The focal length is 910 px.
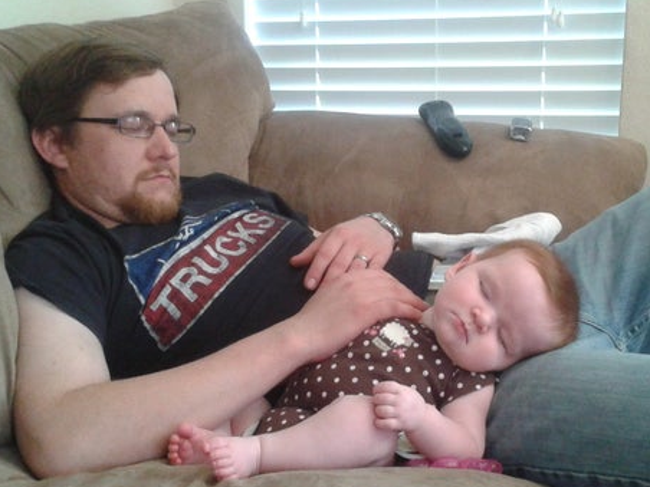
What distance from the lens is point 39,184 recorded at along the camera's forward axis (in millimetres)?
1515

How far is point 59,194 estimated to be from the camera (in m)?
1.55

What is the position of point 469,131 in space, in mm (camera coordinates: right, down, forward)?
(343, -266, 2156)

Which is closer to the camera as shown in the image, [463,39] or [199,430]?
[199,430]

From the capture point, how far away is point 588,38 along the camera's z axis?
254cm

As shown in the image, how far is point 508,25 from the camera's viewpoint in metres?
2.61

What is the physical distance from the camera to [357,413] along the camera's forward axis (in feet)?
3.90

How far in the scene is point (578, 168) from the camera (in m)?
2.05

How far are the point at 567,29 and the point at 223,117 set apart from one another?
3.64ft

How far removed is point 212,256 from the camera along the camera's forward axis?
5.01ft

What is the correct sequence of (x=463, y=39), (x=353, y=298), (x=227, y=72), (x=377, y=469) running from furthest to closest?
(x=463, y=39), (x=227, y=72), (x=353, y=298), (x=377, y=469)

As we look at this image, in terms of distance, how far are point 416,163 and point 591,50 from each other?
0.80m

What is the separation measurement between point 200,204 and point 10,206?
355 millimetres

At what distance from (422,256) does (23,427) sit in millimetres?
785

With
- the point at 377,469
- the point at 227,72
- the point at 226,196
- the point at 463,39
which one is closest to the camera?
the point at 377,469

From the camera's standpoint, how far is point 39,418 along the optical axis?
1161 mm

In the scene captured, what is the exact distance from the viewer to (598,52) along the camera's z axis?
8.32 ft

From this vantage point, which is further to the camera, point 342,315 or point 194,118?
point 194,118

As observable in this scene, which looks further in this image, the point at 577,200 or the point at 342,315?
the point at 577,200

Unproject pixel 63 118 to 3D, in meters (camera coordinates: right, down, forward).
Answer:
(-0.42, -0.20, 1.50)

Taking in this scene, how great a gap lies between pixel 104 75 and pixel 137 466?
2.35ft

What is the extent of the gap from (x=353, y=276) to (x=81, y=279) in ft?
1.34

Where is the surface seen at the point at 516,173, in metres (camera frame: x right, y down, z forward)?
(0.43, -0.16, 2.04)
